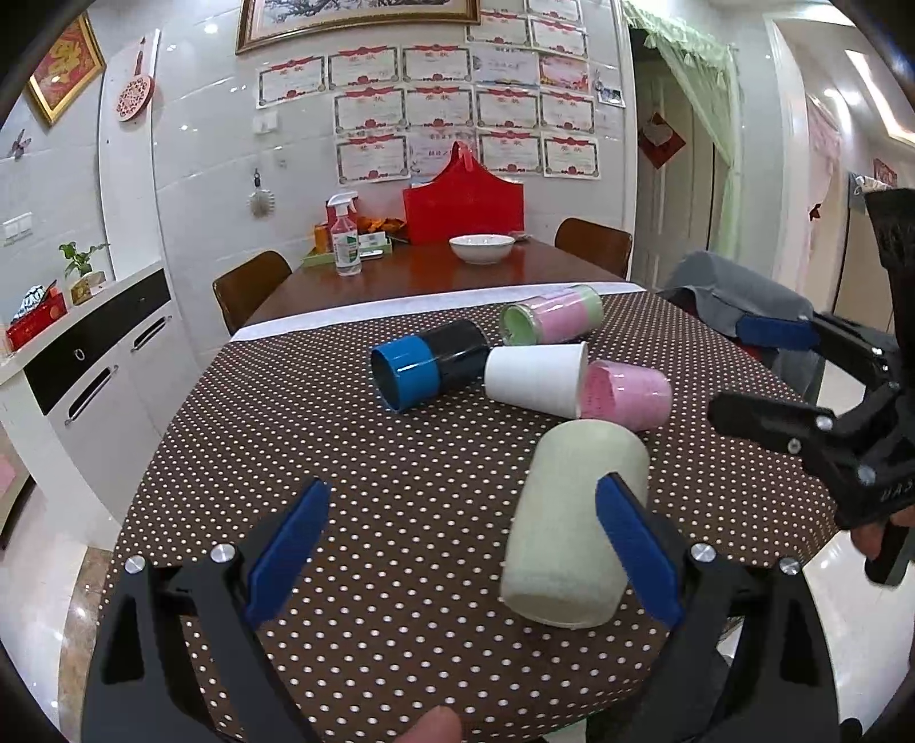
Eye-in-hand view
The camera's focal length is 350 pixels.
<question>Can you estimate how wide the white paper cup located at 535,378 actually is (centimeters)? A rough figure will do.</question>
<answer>6 centimetres.</answer>
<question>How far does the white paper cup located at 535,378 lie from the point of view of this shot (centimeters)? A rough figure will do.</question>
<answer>30 centimetres.</answer>
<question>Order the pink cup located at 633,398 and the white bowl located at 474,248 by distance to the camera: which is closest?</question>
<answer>The pink cup.</answer>
